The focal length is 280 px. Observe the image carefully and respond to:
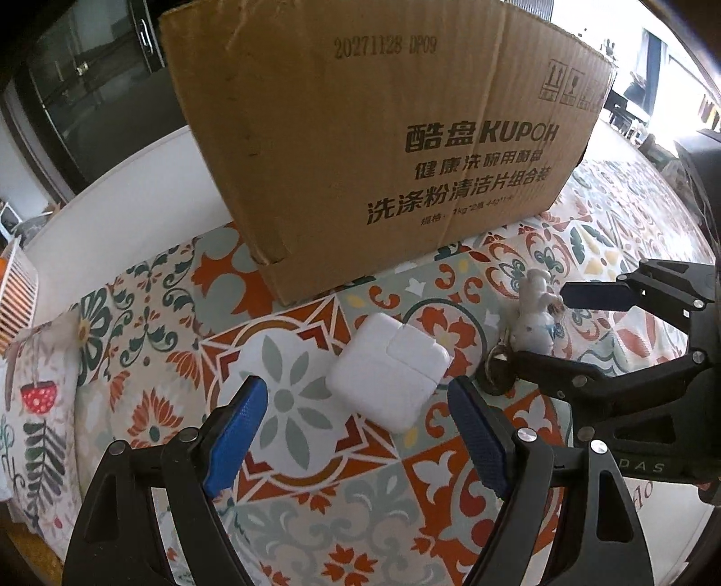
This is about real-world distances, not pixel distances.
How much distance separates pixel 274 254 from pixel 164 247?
0.152m

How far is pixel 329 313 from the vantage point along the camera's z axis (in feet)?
0.520

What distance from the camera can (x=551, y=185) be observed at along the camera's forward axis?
15.2cm

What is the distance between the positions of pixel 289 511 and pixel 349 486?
35 millimetres

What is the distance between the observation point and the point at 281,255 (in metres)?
0.115

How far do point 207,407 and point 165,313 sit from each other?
78mm

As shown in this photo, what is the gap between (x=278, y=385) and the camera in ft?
0.461

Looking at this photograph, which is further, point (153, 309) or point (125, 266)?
point (125, 266)

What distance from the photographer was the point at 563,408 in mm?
125

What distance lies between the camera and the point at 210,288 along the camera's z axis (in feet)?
0.553

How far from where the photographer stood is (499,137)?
0.320 feet

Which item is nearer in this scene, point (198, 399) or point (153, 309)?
point (198, 399)

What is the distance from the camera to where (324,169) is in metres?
0.086

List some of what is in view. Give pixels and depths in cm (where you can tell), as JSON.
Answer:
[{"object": "patterned cloth", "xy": [293, 519], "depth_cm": 10.8}, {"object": "floral cushion", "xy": [41, 406]}, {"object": "white power adapter", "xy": [390, 377], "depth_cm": 11.3}]

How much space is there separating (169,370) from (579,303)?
26.9 centimetres

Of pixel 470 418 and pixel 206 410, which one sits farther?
pixel 206 410

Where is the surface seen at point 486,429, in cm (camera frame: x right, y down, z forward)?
(4.2, 4.0, 7.7)

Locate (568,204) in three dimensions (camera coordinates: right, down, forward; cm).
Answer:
(21.1, -10.2, 20.4)
